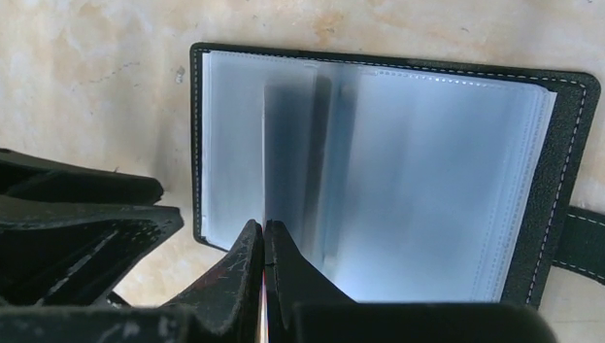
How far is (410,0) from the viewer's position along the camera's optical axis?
151mm

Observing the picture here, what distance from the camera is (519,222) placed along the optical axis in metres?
0.147

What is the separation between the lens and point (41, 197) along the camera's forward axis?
0.621ft

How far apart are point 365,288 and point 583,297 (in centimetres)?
7.7

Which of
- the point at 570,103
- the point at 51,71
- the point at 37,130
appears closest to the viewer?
the point at 570,103

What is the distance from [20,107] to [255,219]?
22.2cm

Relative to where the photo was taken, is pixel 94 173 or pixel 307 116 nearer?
pixel 307 116

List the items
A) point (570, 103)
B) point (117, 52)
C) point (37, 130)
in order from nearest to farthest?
point (570, 103) < point (117, 52) < point (37, 130)

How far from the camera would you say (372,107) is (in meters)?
0.165

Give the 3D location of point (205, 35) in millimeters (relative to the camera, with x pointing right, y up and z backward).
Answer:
(-47, 65, -199)

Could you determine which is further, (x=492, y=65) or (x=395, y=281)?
(x=395, y=281)

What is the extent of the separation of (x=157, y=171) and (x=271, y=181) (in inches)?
3.20

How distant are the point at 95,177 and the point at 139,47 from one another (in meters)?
0.075

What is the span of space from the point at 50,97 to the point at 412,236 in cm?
25.2

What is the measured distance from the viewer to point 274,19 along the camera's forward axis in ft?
0.587

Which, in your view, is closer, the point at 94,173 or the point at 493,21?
the point at 493,21

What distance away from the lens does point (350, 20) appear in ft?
0.534

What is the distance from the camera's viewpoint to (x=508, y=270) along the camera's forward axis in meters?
0.152

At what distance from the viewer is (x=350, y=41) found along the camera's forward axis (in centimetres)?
16.5

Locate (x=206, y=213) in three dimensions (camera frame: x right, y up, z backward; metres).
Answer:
(-0.051, -0.022, -0.219)

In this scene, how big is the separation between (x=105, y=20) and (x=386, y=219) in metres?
0.190

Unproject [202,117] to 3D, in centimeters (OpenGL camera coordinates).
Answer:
(-5.0, 2.7, -20.7)

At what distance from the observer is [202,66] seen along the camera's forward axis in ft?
0.657
